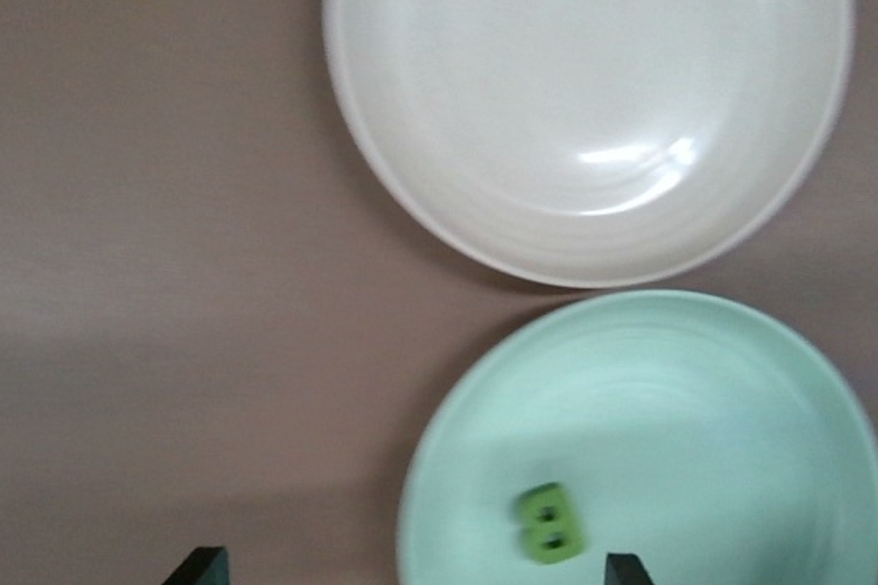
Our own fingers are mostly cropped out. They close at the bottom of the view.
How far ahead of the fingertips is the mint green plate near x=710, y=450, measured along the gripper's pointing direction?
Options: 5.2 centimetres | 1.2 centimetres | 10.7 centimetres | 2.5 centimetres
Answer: 10.7 centimetres
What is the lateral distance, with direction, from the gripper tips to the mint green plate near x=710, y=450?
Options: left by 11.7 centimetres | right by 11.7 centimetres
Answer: right by 11.7 centimetres
